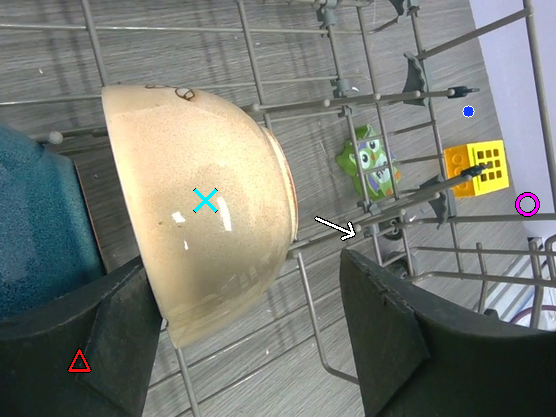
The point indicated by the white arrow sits thirty-eight centimetres from the camera.
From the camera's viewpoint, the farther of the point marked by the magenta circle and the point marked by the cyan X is the point marked by the magenta circle.
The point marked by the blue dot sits fifty-four centimetres from the camera.
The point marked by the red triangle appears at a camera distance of seven centimetres.
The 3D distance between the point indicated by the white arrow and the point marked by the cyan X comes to twenty-eight centimetres.
